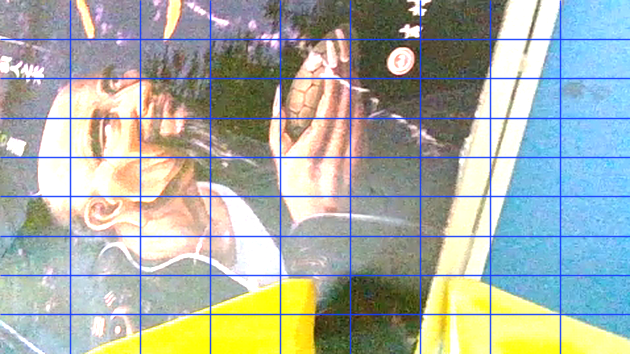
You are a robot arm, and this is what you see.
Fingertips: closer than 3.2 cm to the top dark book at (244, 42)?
no
